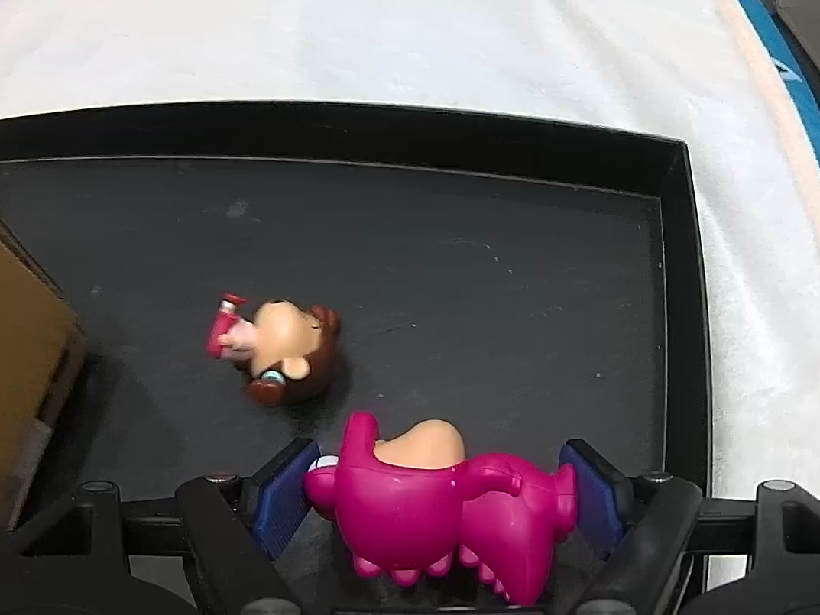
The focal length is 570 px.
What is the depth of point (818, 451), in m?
0.17
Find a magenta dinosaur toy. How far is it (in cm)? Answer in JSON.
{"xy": [493, 510], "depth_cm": 11.2}
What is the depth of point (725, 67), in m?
0.29
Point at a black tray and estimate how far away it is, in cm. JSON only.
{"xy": [510, 273], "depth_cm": 21.9}
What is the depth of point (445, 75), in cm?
29.7
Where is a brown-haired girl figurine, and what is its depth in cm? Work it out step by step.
Location: (285, 351)
Edges: (208, 348), (338, 357)
Apparent size = sqrt((338 - 208)^2 + (357 - 348)^2) = 130 px
Physical size: about 4.2 cm
Distance = focal length * physical size / apparent size = 570 * 4.2 / 130 = 18.4 cm
